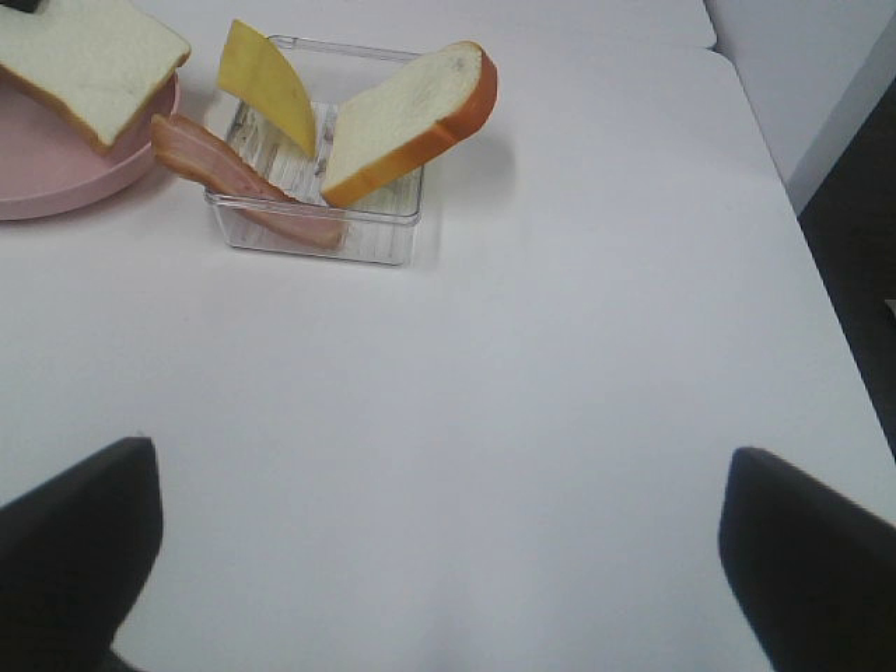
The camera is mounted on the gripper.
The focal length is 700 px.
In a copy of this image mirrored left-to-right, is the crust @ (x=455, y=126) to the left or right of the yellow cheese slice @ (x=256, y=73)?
left
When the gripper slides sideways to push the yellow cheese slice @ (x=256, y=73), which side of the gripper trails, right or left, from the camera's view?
right
